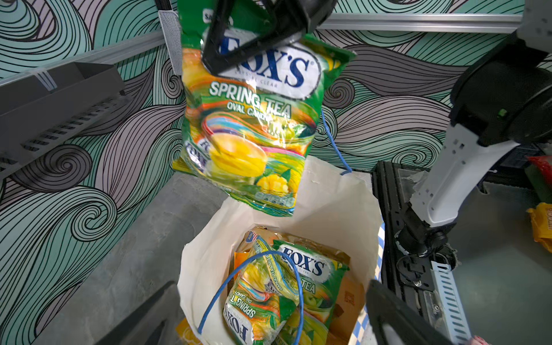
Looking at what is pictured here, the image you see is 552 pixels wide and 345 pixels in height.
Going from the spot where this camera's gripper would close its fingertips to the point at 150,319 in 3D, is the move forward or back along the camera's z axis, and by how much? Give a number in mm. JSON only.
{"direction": "back", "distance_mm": 23}

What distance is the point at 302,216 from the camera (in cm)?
43.1

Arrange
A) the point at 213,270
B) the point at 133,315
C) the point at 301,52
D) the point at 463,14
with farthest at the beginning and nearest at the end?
the point at 463,14 → the point at 213,270 → the point at 301,52 → the point at 133,315

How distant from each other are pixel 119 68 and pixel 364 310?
70.9cm

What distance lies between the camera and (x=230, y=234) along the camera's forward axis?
1.243ft

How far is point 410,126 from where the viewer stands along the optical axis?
61.7 cm

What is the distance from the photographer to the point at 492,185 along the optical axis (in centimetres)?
62.4

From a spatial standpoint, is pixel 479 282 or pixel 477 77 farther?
pixel 479 282

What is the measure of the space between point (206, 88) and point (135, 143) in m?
0.57

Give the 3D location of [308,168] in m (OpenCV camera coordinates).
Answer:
(0.066, -0.015, 0.350)

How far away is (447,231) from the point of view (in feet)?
1.29

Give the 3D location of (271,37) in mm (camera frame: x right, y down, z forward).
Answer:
(-1, -92, 136)

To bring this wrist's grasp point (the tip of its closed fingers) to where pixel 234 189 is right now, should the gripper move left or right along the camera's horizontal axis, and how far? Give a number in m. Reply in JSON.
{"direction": "left", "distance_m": 0.036}

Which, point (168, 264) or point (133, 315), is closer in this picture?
point (133, 315)

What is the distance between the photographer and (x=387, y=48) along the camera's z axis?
0.51m

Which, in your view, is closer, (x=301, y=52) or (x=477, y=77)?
(x=301, y=52)

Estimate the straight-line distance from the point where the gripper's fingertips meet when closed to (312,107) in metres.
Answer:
0.13

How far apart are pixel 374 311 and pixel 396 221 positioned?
553 millimetres

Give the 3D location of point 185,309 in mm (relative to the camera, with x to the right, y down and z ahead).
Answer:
(-93, 133, 208)

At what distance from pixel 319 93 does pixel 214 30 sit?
0.299 ft

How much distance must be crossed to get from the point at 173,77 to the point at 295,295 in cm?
74.2

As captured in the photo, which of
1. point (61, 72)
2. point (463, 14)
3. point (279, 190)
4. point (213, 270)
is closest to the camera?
point (279, 190)

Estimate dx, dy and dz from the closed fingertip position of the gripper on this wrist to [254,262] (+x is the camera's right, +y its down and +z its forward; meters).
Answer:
(-0.028, 0.082, 0.230)

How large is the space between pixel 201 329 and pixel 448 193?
41.3cm

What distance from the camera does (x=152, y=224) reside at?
590 millimetres

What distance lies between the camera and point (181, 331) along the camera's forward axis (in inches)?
13.29

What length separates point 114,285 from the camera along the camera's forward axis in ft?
1.56
